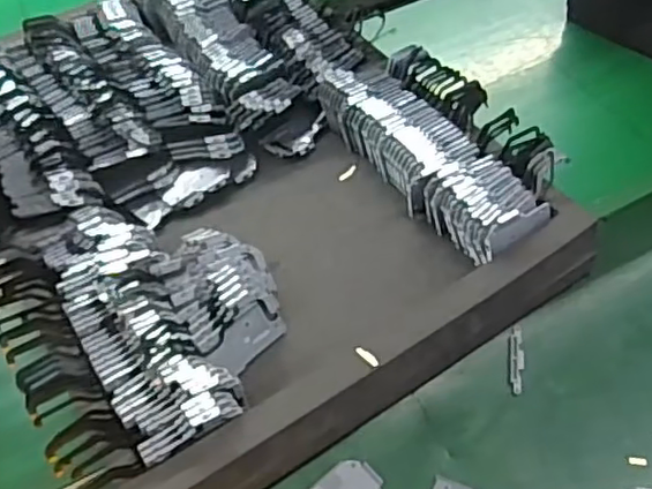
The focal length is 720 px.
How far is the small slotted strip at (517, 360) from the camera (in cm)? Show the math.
Edges: (516, 325), (517, 396)
Physical span ≈ 4.0 cm
Apparent span = √((517 − 516)² + (396 − 325)²) = 71 px
Depth = focal length × physical span ÷ apparent span = 720 × 4.0 ÷ 71 = 40.6 cm
